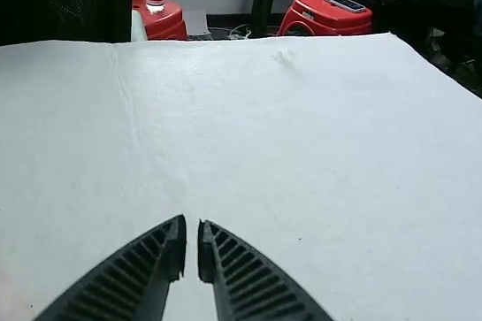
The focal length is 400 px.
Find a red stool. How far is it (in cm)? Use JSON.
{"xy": [312, 15], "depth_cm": 135.8}
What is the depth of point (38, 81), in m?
0.365
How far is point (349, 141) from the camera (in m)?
0.344
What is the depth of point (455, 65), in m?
1.483
